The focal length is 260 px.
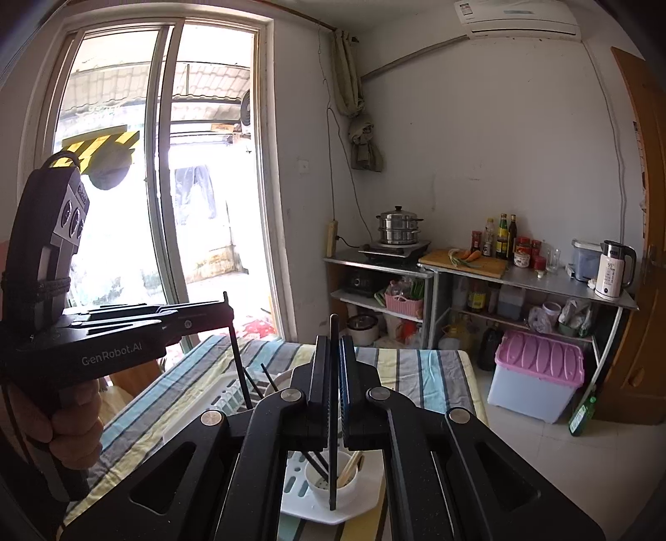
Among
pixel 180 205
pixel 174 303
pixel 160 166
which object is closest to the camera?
pixel 160 166

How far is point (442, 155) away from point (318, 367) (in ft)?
5.580

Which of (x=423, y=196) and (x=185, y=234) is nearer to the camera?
(x=423, y=196)

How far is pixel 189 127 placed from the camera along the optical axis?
7.602 ft

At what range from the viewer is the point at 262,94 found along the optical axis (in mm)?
1206

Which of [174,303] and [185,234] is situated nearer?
[174,303]

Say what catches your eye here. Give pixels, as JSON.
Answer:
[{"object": "glass door", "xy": [137, 175]}]

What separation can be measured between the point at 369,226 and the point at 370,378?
187.4 cm

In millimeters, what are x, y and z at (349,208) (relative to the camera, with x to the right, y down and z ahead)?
(126, -491, 1736)

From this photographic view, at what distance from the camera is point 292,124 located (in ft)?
4.281

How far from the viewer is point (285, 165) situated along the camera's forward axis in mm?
1348

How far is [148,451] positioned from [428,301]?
4.277ft

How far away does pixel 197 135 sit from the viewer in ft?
8.054

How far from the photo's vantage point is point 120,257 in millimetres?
932

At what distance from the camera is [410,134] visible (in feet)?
4.868

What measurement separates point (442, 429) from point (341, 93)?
187.8cm

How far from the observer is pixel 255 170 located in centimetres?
140.0

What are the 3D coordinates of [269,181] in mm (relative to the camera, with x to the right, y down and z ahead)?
(-359, -570, 1386)
